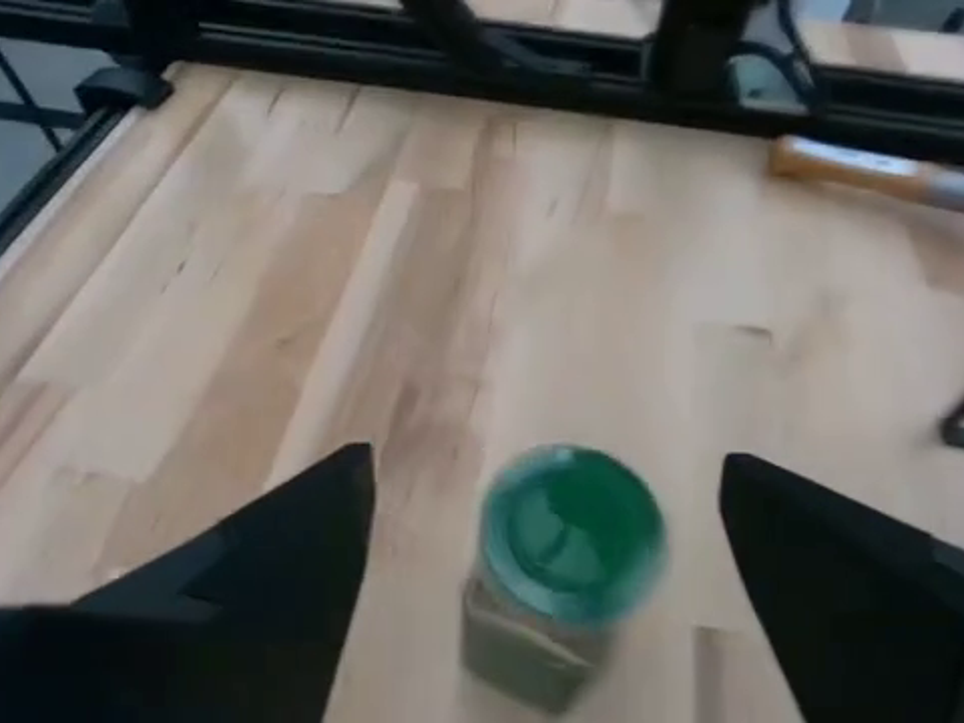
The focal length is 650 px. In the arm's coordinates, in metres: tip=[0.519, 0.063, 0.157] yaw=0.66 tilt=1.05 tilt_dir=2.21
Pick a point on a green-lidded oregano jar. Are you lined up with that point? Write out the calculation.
Green-lidded oregano jar: pixel (557, 569)
Spot straight below the gripper: (530, 590)
Gap right in the image ≈ 0.006 m
Gap up in the image ≈ 0.005 m
Image right, in the arm's axes = (cos(yaw), sin(yaw)) = (cos(0.66), sin(0.66)) = (0.790, 0.613)
Image up, in the arm's axes = (-sin(yaw), cos(yaw)) = (-0.613, 0.790)
Move = gap right × image right + gap up × image up = 0.006 × (0.790, 0.613) + 0.005 × (-0.613, 0.790) = (0.002, 0.008) m
Goal = tip + move = (0.519, 0.063) + (0.002, 0.008) = (0.521, 0.071) m
Distance to move = √(0.002² + 0.008²) = 0.008 m
Lined up (within 0.02 m)? 0.008 < 0.02, so yes
